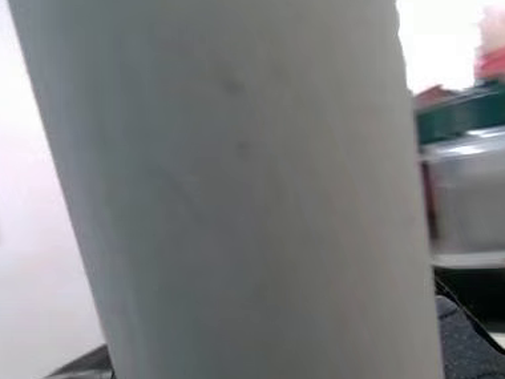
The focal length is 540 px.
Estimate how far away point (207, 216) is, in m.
0.05
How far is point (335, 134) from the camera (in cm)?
5.3
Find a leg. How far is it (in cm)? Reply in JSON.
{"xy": [243, 242], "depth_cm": 5.3}
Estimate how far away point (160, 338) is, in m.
0.06
